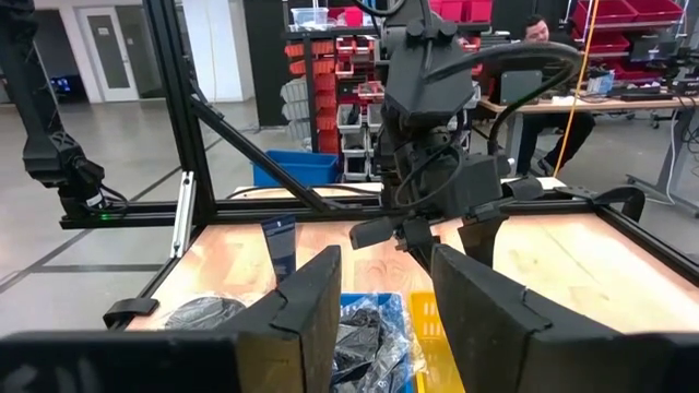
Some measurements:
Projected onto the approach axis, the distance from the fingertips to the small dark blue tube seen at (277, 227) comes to 315 millimeters.
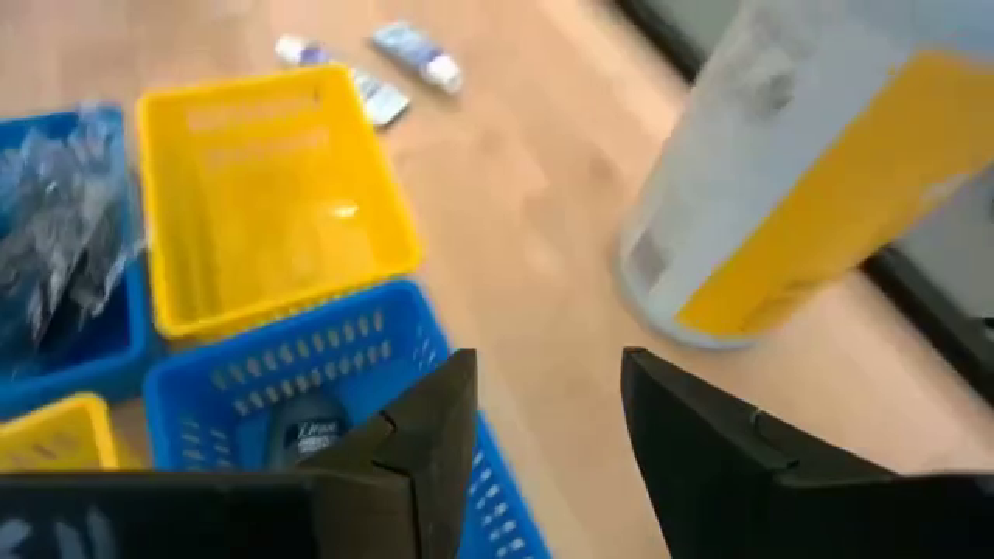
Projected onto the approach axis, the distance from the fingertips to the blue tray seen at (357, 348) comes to 116 millimeters.
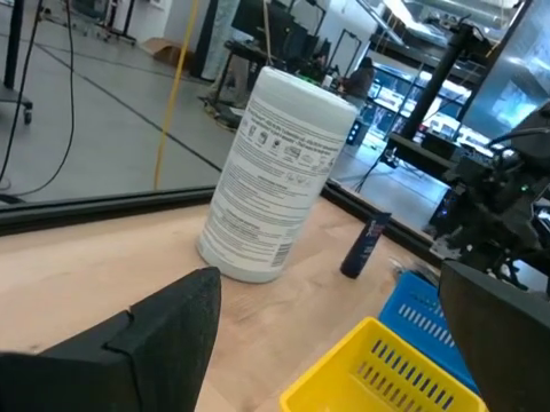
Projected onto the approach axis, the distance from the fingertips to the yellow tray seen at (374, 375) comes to 163 millimeters.
